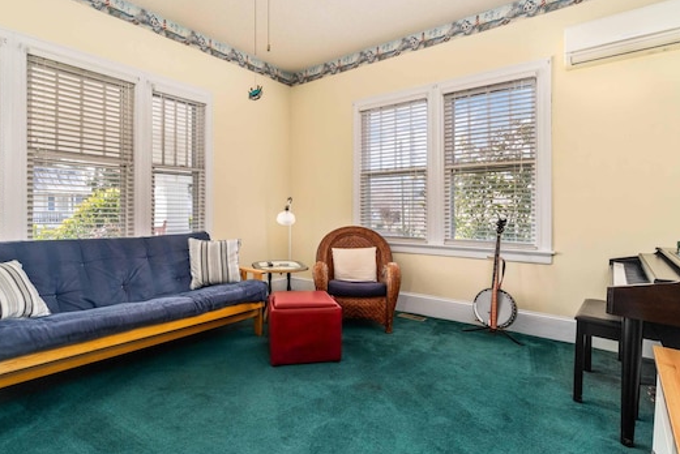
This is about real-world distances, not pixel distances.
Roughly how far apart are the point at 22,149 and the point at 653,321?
12.8ft

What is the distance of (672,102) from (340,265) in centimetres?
290

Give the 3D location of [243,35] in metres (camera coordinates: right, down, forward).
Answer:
(-1.02, -2.01, 3.76)

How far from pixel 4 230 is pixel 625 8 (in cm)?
489

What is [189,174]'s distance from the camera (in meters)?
3.73

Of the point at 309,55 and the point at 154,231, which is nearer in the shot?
the point at 154,231

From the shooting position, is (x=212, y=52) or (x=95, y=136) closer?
(x=95, y=136)

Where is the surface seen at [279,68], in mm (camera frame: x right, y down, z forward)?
(-782, -2034, 4640)

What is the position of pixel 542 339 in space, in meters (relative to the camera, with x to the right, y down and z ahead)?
(1.69, 0.95, 3.33)

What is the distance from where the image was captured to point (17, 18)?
246 centimetres

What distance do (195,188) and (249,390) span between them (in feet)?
7.55

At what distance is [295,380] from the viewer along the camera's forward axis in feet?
7.98

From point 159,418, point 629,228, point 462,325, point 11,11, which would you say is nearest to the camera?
point 159,418

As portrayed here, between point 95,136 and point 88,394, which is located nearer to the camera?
point 88,394

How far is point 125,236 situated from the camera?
3198 mm

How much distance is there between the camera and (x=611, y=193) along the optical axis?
3.10 meters

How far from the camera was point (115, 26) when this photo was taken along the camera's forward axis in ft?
9.96

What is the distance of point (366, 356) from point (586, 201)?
7.15ft

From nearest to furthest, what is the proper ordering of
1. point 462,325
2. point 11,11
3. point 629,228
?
point 11,11 → point 629,228 → point 462,325

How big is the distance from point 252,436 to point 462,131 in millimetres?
3185

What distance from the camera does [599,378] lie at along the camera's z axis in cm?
261

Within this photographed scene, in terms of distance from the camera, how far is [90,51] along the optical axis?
9.46ft

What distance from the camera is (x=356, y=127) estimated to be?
172 inches
